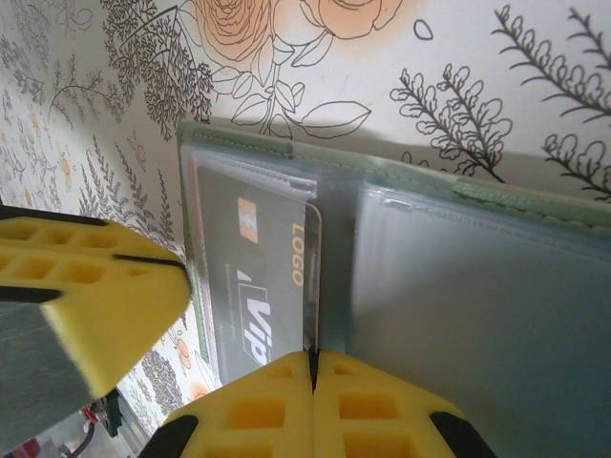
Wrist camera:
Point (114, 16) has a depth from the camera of 5.8 inches.
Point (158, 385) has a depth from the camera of 9.6 inches.
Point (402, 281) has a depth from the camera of 3.2 inches.
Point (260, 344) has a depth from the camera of 4.9 inches.
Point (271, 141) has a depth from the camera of 4.1 inches.
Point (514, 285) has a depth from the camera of 2.6 inches.
